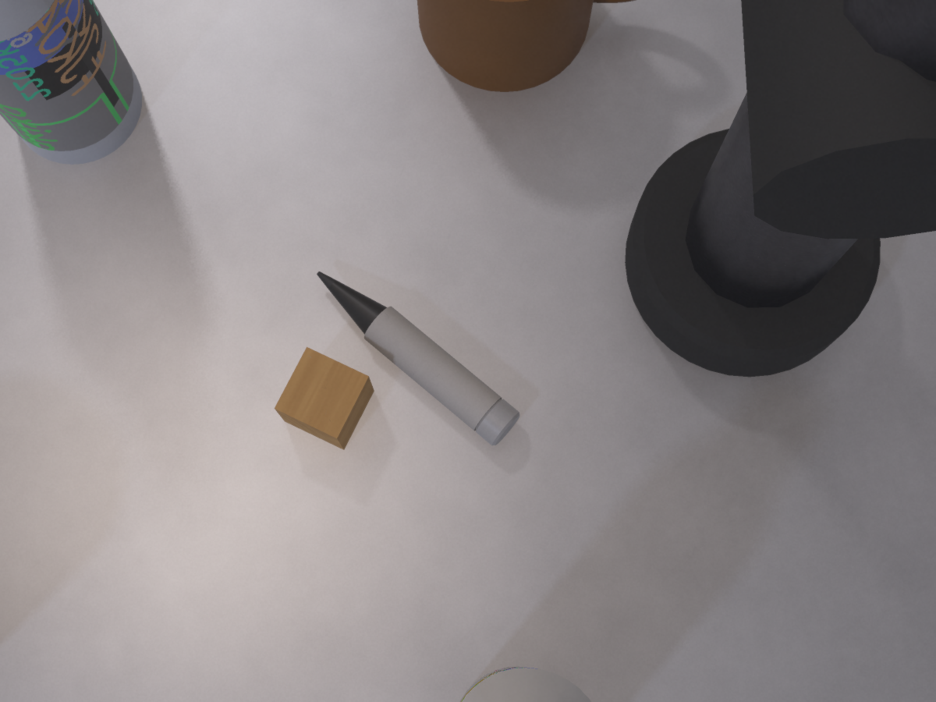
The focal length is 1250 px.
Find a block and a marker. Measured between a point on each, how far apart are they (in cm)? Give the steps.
Block: pixel (324, 398), depth ~ 50.2 cm
Marker: pixel (427, 363), depth ~ 51.6 cm
Offset in the image plane ~ 4.3 cm
Depth offset = 51.6 - 50.2 = 1.4 cm
Distance = sqrt(offset in the image plane**2 + depth offset**2) = sqrt(4.3**2 + 1.4**2) = 4.5 cm
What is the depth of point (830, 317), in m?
0.502
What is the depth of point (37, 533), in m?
0.518
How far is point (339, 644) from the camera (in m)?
0.507
